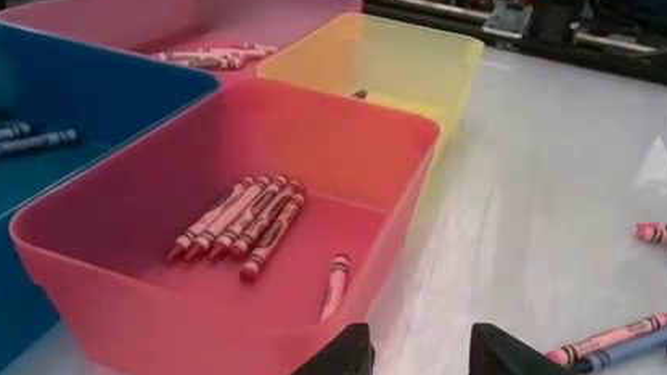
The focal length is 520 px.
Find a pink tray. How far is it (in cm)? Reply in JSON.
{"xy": [204, 333], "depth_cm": 17.3}
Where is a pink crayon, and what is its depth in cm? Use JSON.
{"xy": [595, 343], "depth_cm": 25.8}
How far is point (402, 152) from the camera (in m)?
0.311
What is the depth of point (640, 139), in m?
0.505
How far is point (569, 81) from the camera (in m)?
0.631
